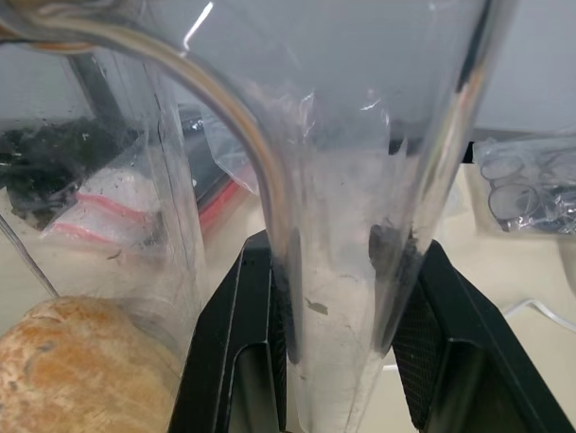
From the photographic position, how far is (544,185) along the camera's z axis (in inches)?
14.56

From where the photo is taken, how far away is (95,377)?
0.124 metres

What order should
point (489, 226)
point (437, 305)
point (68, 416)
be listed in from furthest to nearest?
point (489, 226), point (68, 416), point (437, 305)

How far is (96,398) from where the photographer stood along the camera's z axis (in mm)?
121

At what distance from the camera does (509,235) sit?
1.242 feet

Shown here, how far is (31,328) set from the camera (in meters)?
0.127

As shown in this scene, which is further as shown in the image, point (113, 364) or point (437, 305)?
point (113, 364)

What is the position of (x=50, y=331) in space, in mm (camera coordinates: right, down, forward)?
(-82, 40, 126)

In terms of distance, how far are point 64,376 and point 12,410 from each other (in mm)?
16

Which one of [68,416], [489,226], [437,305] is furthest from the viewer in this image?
[489,226]

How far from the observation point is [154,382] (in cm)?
13.4

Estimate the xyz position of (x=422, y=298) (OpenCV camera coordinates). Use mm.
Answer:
(24, 15, 68)

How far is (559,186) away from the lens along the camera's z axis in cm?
36.5

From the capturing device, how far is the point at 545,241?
35.9 centimetres

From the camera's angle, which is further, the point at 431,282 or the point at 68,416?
the point at 68,416

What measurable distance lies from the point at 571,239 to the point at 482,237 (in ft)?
0.237

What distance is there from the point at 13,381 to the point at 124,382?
33 millimetres

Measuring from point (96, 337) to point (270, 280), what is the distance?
0.095 meters

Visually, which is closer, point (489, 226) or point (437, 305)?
point (437, 305)

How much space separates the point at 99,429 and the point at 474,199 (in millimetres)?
397

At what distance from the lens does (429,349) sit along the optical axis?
6.5cm

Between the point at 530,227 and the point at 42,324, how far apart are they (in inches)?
15.88

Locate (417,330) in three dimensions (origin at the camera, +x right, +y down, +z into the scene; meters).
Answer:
(0.024, 0.021, 0.068)
